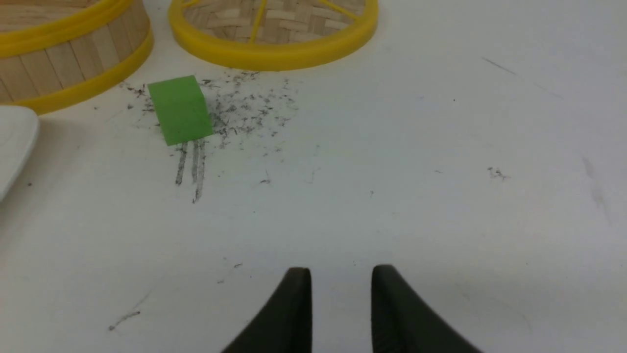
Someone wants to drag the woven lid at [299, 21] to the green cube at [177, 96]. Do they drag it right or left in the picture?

Left

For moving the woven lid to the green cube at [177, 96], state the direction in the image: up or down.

Down

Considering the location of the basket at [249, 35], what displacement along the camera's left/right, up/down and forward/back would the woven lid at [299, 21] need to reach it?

Left by 4.6 centimeters, down by 1.8 centimeters, back by 1.3 centimeters

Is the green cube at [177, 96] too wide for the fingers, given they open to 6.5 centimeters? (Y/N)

N

